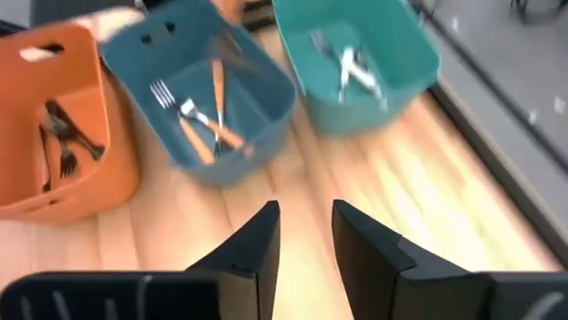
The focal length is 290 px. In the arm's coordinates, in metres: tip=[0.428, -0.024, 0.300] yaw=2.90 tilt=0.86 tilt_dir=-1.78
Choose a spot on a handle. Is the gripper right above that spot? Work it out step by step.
Handle: pixel (204, 151)
Spot straight below the gripper: (298, 286)
Offset right in the picture ≈ -0.144 m
Offset up in the picture ≈ 0.192 m
Picture right, in the arm's axes = (cos(yaw), sin(yaw)) = (cos(2.90), sin(2.90)) = (-0.971, 0.239)
Picture up, in the arm's axes = (-sin(yaw), cos(yaw)) = (-0.239, -0.971)
Move = offset right × picture right + offset up × picture up = -0.144 × (-0.971, 0.239) + 0.192 × (-0.239, -0.971) = (0.094, -0.221) m
Goal = tip + move = (0.428, -0.024) + (0.094, -0.221) = (0.522, -0.245) m
Distance to move = √(0.094² + (-0.221)²) = 0.240 m
Lined up (within 0.02 m)? 0.240 ≥ 0.02, so no
